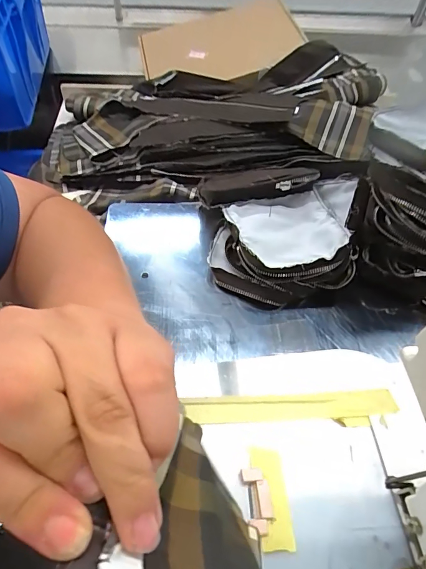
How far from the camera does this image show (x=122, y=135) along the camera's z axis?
1.832ft

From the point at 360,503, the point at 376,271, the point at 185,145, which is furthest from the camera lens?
the point at 185,145

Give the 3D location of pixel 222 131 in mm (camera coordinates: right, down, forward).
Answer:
(13, -215, 554)

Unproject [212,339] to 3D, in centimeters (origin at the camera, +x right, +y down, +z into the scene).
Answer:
(-0.1, 5.6, 36.2)

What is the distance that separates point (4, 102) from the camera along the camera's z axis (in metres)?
0.696

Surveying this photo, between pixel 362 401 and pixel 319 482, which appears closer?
pixel 319 482

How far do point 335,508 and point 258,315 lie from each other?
0.622ft

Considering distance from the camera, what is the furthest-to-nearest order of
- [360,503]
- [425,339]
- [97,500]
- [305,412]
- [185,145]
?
[185,145] → [305,412] → [360,503] → [425,339] → [97,500]

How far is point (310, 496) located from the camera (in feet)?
0.916

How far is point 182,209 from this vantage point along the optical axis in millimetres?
487

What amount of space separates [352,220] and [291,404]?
0.208 metres

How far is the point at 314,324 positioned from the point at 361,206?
136 millimetres

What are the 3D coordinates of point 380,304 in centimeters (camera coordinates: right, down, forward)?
(19.6, 2.6, 44.2)

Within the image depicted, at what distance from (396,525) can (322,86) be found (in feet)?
2.066

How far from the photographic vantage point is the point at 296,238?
40.9 cm

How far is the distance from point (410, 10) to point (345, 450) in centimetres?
110.5

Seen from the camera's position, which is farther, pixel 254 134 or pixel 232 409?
pixel 254 134

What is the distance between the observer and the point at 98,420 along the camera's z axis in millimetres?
112

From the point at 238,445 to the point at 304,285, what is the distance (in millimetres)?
178

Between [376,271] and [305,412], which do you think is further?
[376,271]

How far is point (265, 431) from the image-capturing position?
1.008 feet

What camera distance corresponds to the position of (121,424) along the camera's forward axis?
113 mm

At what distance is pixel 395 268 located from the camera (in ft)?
1.323
